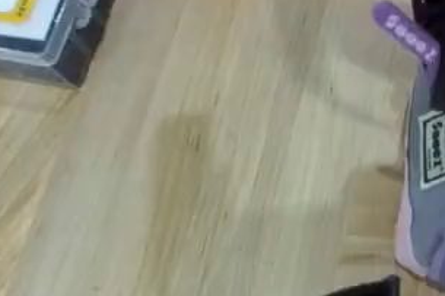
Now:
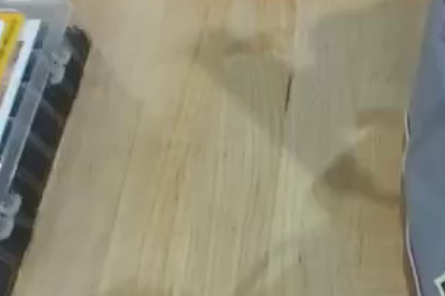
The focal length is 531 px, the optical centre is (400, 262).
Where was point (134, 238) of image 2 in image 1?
[191, 48]
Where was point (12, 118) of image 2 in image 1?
out of view
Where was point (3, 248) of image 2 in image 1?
[80, 37]
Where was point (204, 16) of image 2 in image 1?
out of view
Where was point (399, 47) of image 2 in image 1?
out of view
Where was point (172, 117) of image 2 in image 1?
out of view
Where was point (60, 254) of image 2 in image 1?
[127, 53]
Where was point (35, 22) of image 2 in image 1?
out of view
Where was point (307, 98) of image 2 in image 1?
out of view
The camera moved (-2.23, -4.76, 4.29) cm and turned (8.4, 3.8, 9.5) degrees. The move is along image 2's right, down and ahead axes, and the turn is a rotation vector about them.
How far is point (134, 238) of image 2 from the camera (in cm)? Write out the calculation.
Same point in image 1: (191, 48)
Lens distortion: small
Without the rotation = (191, 48) rotated by (-8.4, -3.8, -9.5) degrees = (133, 168)
Disparity in y = 168 − 238 = -70 px
Pixels from centre = 168 − 262 = -94 px
Depth = (focal length × move down − pixels from centre × move ahead) / disparity = (531 × (-4.76) − (-94) × 4.29) / (-70) = (-2527.56 − (-403.26)) / (-70) = -2124.3 / (-70) = 30.3 cm
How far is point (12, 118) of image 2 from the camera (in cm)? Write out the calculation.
Same point in image 1: out of view, so can't triangulate
Depth ≈ 29.6 cm
